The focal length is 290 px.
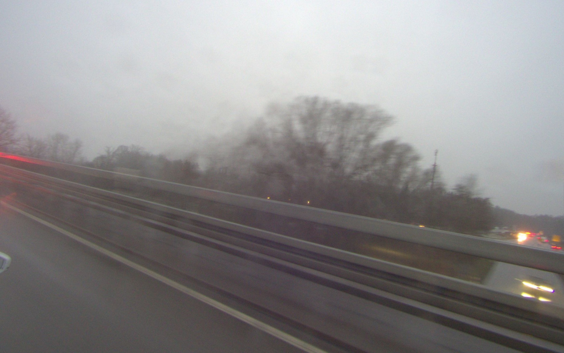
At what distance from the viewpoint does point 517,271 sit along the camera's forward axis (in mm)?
3292

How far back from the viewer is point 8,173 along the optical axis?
10013 mm

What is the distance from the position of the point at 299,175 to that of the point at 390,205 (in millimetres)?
11826

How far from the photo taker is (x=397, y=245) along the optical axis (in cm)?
406

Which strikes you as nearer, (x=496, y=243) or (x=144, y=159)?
(x=496, y=243)

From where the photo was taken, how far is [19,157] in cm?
1039

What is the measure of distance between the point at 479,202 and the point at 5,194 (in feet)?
168

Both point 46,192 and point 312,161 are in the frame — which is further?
point 312,161

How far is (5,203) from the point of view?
8.05 meters

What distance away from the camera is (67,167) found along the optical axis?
27.1ft

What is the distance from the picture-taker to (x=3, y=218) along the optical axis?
6279mm

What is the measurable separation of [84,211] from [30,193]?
3.96m

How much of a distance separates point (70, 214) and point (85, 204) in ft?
1.77

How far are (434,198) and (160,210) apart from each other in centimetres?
4197

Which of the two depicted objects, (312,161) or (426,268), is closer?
(312,161)

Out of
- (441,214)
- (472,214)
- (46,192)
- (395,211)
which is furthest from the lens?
(472,214)

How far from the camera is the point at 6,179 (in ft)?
37.5

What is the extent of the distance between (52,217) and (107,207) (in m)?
1.86

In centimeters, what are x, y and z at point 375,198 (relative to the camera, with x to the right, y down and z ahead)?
(946, 134, 2970)

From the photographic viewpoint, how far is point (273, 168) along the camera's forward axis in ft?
62.4

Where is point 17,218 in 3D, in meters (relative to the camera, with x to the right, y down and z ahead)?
(-5.98, 0.74, 6.52)

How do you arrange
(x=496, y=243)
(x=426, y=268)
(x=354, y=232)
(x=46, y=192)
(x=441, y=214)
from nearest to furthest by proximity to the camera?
(x=496, y=243)
(x=354, y=232)
(x=46, y=192)
(x=426, y=268)
(x=441, y=214)

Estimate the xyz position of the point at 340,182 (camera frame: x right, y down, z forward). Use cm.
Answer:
(398, -14, 2018)
